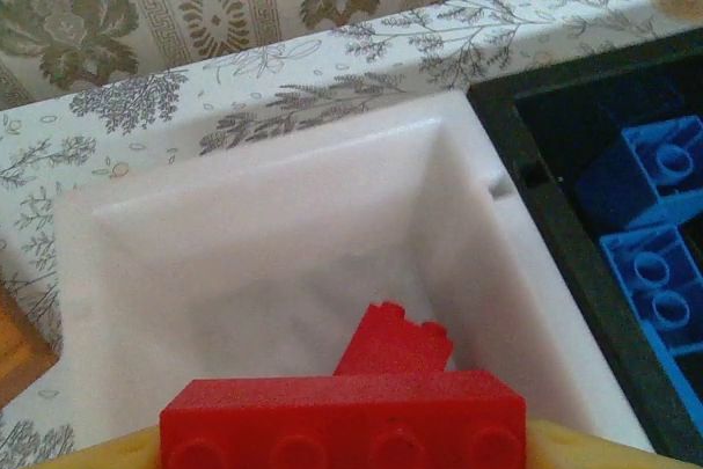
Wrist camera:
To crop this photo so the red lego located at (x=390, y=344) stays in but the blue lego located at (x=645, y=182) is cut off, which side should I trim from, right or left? right
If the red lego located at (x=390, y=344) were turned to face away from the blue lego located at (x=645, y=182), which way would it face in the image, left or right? left
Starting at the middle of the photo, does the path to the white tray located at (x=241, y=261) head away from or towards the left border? towards
